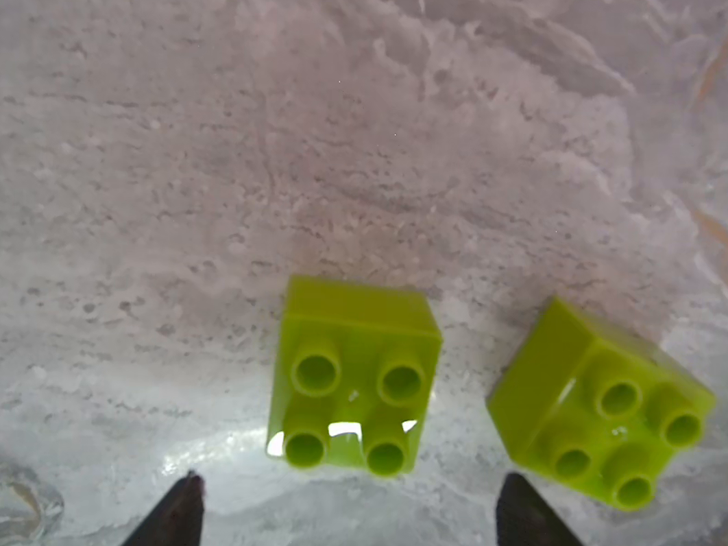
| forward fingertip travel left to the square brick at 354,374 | 7 millimeters |
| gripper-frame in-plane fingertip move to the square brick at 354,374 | 1 millimeter to the right, 25 millimeters up |
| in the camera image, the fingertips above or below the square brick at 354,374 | below |
